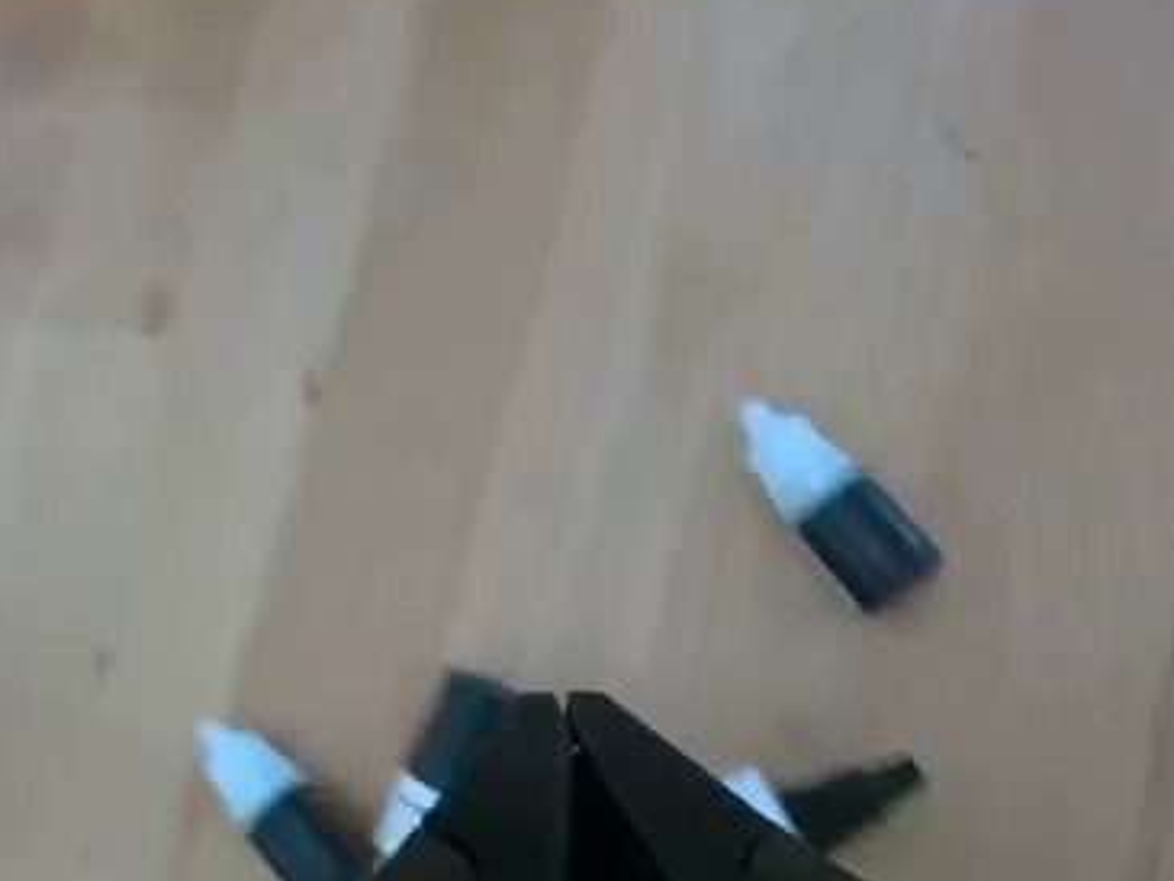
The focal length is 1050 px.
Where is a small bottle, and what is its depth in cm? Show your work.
Pixel: (876, 551)
Endpoints: (746, 401), (907, 589)
Size in pixels = √((907 − 746)² + (589 − 401)²) = 248 px
Real size ≈ 4.9 cm
Distance from the camera = focal length × real size / size in pixels = 1050 × 4.9 / 248 = 20.7 cm
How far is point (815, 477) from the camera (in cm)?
19.9
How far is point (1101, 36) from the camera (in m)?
0.212
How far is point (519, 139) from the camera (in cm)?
24.7
